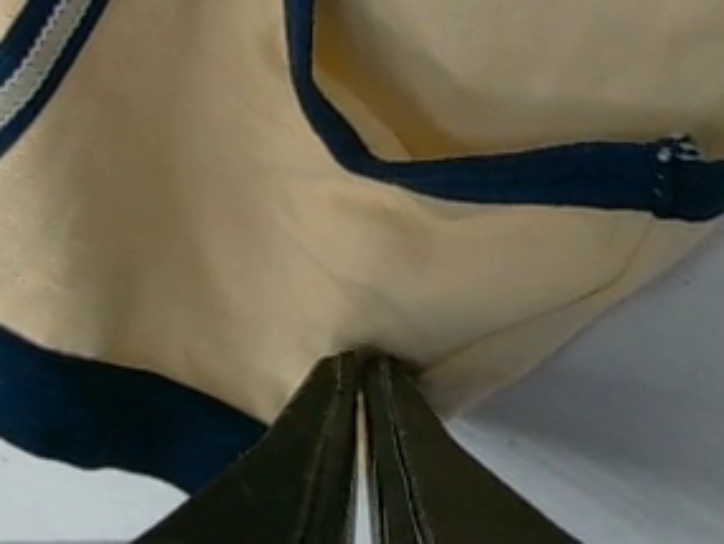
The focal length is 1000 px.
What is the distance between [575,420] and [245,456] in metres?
0.059

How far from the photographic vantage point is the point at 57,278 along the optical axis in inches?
5.81

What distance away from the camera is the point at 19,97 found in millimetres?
134

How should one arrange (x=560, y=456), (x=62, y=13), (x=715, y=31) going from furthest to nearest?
(x=560, y=456), (x=62, y=13), (x=715, y=31)

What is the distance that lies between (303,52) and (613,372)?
0.059 metres

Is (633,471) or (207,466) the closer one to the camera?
(633,471)

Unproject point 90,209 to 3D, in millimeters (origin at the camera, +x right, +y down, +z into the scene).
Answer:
(-39, -9, 143)

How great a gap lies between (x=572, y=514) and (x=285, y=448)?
0.068 metres

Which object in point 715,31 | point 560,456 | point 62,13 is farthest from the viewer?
point 560,456

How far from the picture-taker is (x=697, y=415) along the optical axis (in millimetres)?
132

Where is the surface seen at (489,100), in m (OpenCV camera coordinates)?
(0.015, -0.020, 0.116)

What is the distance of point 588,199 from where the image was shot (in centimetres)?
11.6

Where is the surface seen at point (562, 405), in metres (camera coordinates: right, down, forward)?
(0.028, 0.018, 0.142)

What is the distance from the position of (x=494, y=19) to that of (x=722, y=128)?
0.027 metres

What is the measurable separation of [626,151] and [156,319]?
0.256 feet

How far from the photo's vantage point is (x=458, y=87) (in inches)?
4.60

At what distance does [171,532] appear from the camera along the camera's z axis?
84 mm

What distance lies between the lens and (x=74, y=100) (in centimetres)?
13.5

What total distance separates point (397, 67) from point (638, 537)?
80 mm

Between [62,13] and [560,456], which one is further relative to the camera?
[560,456]

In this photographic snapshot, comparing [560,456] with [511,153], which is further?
[560,456]

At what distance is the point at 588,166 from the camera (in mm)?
113

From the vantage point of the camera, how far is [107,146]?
0.139 meters
